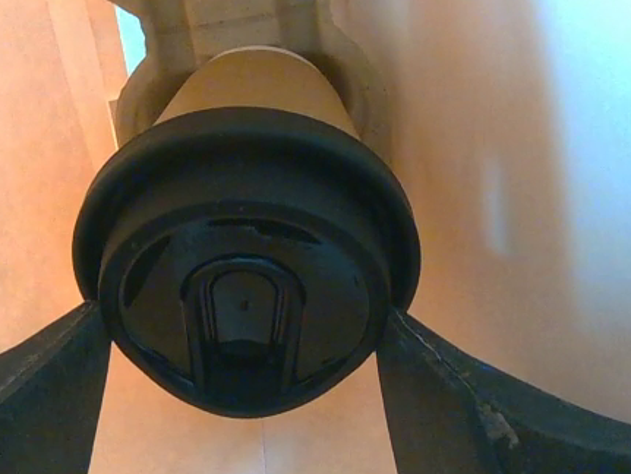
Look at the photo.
distance camera the surface at (268,108)
a: 27.5 centimetres
b: 58.4 centimetres
c: 13.0 centimetres
c
What's the z-distance of the surface at (536,296) from the camera?
a: 25.6 centimetres
b: 13.8 centimetres
c: 7.5 centimetres
d: 47.4 centimetres
a
Could you estimate how far the surface at (103,347) is from the camera?
a: 13.2 centimetres
b: 24.1 centimetres
a
Could you estimate how far the surface at (185,234) is from the camera?
a: 12.6 centimetres
b: 18.9 centimetres
c: 8.4 centimetres
d: 28.3 centimetres
a
i need the depth for the surface at (457,404)
a: 9.3 centimetres
b: 27.3 centimetres
c: 15.9 centimetres
a
distance camera the surface at (215,224)
a: 23.4 centimetres
b: 81.8 centimetres
c: 43.8 centimetres
d: 12.5 centimetres
d
Given 6 centimetres, is the surface at (133,144) nearer the camera than that?
a: No
b: Yes
a
Let me check the distance from the surface at (133,144) to the surface at (536,296).
a: 153.1 centimetres
b: 76.6 centimetres
c: 19.2 centimetres
d: 38.3 centimetres
c
